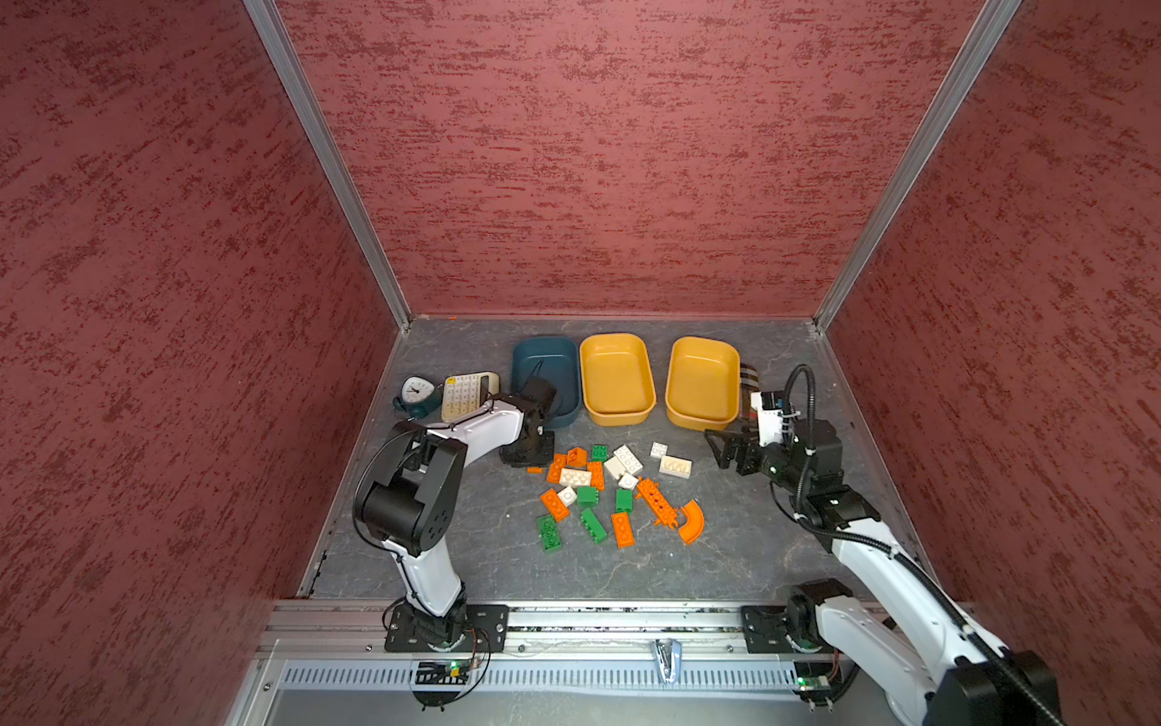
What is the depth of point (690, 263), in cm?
113.7
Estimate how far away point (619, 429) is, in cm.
101.6
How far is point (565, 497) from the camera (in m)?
0.904
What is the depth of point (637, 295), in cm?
122.4
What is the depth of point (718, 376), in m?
1.138
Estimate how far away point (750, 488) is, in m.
0.929
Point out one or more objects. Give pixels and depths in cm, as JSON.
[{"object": "green long lego brick", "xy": [594, 526], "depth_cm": 84.6}, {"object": "orange 2x4 lego", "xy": [623, 535], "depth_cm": 85.2}, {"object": "aluminium front rail", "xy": [315, 627], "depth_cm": 76.0}, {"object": "small teal alarm clock", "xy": [418, 398], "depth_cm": 101.9}, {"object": "white 2x4 lego brick", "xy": [623, 460], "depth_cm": 94.8}, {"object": "white lego block", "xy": [614, 464], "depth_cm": 94.4}]
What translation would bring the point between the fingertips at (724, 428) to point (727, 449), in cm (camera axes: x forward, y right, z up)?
-9.9, -2.4, -1.9
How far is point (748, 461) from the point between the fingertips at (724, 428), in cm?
10.6
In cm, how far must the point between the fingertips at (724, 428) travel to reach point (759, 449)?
10.7
